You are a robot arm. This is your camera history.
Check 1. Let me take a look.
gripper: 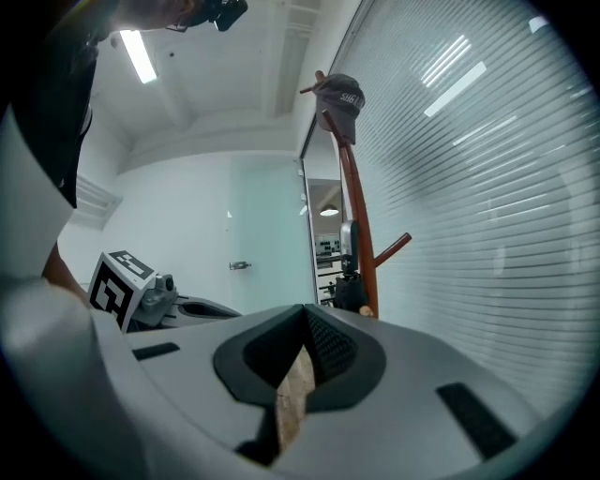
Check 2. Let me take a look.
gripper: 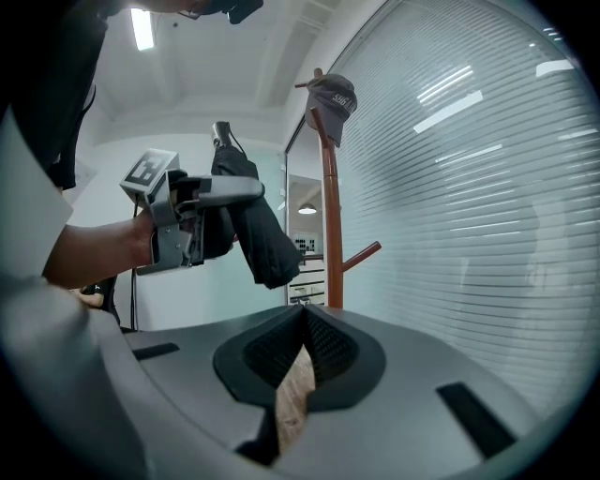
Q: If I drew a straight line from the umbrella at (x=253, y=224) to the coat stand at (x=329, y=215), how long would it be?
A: I'd say 17 cm.
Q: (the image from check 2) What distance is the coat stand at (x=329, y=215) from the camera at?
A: 29 cm.
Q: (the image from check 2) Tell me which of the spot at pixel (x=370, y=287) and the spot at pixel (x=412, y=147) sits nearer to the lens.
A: The spot at pixel (x=412, y=147), it seems.
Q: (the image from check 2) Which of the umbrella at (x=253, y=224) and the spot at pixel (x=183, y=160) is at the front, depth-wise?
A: Pretty sure it's the umbrella at (x=253, y=224).
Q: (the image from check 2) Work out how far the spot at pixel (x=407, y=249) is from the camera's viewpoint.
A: Somewhere near 36 cm.
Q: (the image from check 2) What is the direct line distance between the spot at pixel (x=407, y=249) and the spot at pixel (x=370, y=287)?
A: About 20 cm, straight-line.
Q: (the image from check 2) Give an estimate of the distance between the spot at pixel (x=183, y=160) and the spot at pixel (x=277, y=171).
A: Around 111 cm, point to point.
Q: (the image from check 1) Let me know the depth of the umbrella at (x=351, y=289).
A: That's 23 cm.
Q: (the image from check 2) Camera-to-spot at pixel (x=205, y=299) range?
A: Estimated at 118 cm.
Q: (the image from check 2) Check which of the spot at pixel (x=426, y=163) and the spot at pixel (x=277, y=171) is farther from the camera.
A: The spot at pixel (x=277, y=171) is more distant.
